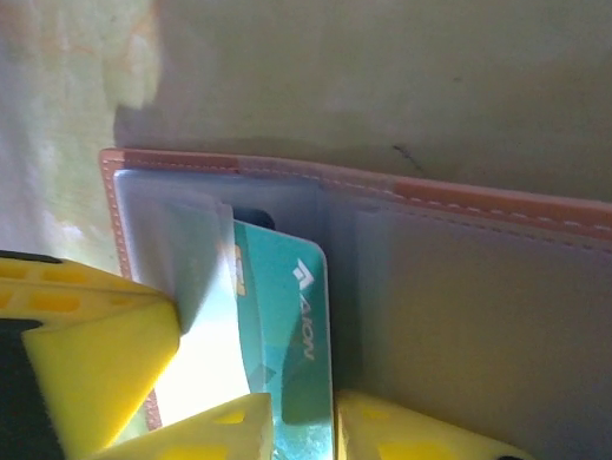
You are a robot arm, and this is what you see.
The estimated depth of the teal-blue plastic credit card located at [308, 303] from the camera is 8.5 centimetres.
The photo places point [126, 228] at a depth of 13.1 centimetres.
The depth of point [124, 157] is 13.4 centimetres.
